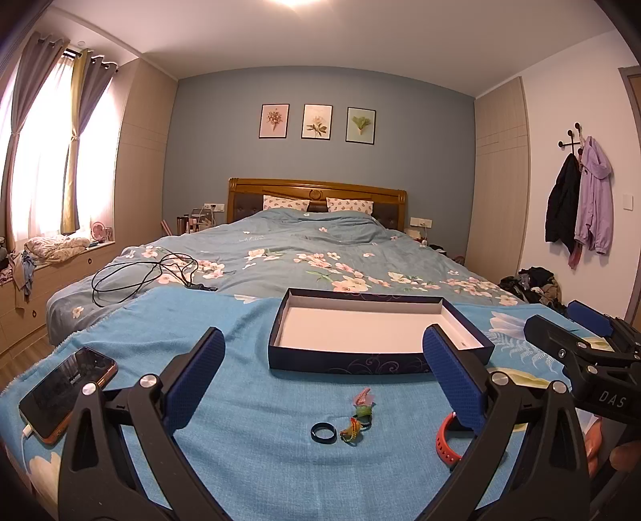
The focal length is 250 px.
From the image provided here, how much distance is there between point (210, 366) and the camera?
0.290 ft

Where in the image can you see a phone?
(66, 391)

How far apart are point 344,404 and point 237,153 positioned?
2638 mm

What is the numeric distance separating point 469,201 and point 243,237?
2.428 metres

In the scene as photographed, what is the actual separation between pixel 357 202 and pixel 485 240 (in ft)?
4.639

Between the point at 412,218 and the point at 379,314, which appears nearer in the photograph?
the point at 379,314

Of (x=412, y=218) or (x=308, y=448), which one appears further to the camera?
(x=412, y=218)

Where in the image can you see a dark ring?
[323,432]

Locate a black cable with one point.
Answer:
(148, 275)

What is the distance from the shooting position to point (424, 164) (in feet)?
7.660

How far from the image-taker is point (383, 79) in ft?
6.961

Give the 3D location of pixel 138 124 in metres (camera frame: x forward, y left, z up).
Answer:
(1.710, 1.891, 1.365)

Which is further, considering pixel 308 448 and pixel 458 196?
pixel 458 196

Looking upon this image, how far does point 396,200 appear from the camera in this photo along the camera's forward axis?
7.729ft

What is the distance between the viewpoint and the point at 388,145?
2303mm

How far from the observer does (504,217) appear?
1842mm

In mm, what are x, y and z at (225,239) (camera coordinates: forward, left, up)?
(1267, 533, 102)

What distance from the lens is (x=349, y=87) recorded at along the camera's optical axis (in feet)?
7.080

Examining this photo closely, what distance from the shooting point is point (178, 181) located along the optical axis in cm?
240.6

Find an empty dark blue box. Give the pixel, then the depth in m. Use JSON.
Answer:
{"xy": [376, 362], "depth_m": 0.258}

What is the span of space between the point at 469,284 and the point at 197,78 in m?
3.351
